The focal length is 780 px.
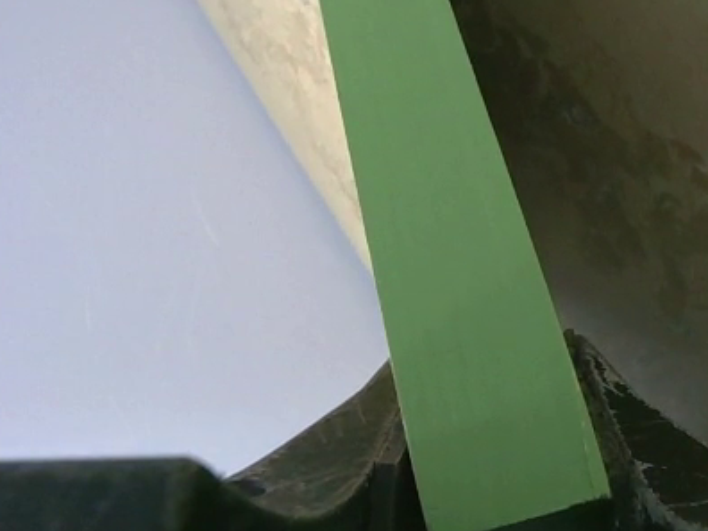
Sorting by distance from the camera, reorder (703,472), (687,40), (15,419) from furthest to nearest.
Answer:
(15,419) → (687,40) → (703,472)

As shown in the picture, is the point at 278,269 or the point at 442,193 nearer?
the point at 442,193

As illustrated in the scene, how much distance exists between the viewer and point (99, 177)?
2.803ft

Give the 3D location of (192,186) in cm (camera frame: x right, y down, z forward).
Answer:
(-16.4, -8.4, 86.4)

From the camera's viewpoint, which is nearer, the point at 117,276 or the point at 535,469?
the point at 535,469

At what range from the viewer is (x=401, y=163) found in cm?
11.2

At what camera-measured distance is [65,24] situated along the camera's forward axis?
867mm

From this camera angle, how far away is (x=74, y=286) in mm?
840

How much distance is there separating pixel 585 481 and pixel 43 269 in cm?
81.6

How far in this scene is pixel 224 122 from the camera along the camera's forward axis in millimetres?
874

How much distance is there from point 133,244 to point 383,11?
2.491 feet

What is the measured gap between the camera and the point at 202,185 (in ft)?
2.838

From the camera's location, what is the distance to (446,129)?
0.113 m

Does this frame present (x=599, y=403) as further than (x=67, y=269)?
No

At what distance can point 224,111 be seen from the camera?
87.6cm

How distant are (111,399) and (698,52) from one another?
728mm

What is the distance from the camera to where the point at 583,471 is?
0.090 metres

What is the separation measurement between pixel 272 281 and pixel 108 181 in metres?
0.193

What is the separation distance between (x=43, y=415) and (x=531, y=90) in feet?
2.162

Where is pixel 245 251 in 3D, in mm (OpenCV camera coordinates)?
(-109, -16, 862)

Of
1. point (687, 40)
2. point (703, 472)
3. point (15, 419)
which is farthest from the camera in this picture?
point (15, 419)

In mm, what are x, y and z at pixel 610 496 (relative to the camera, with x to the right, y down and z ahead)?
(27, 25, 81)

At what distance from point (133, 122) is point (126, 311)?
0.645 ft
